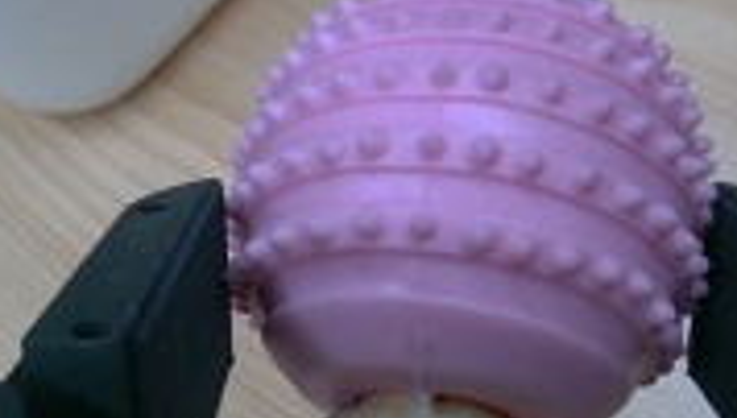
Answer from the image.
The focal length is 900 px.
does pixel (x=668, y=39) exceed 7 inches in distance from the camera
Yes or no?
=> yes
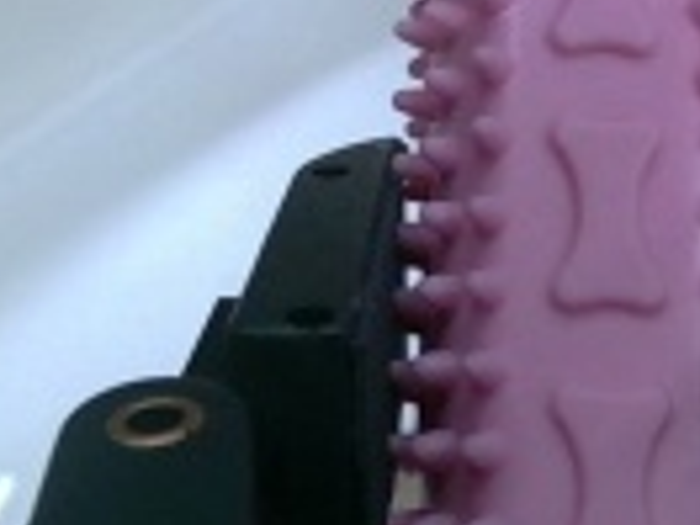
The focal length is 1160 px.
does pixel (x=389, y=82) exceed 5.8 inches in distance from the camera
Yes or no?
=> yes
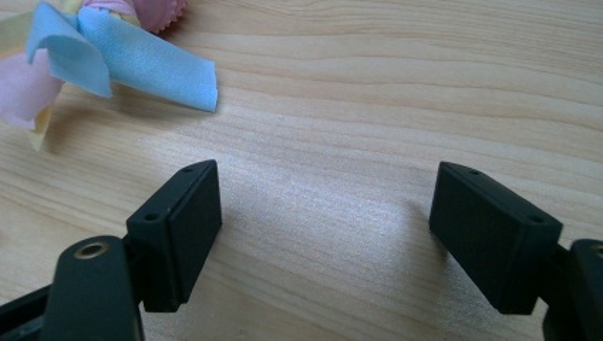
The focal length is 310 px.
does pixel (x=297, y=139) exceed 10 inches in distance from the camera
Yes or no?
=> no
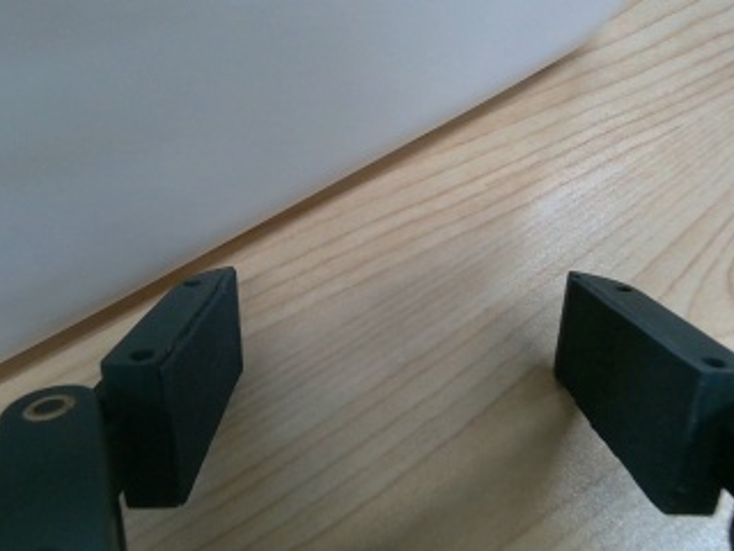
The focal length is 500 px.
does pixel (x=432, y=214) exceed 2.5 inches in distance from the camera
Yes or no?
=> yes
